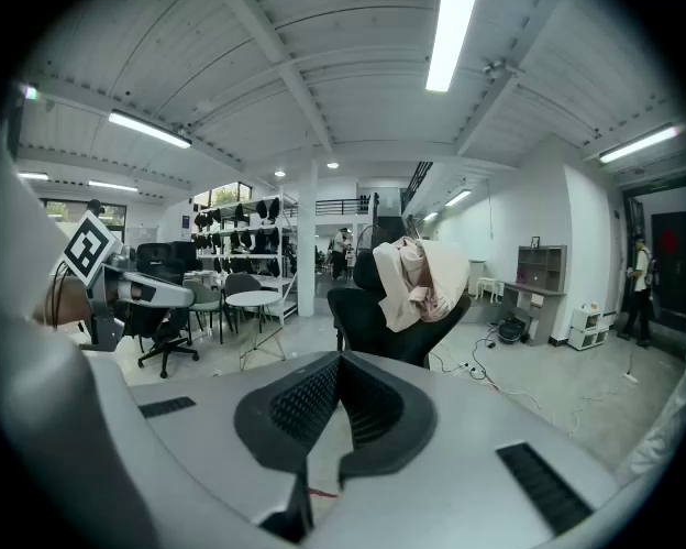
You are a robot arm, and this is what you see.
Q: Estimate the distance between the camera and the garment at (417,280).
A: roughly 37 centimetres
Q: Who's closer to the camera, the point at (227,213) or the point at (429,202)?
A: the point at (227,213)
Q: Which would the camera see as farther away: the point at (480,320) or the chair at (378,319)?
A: the point at (480,320)
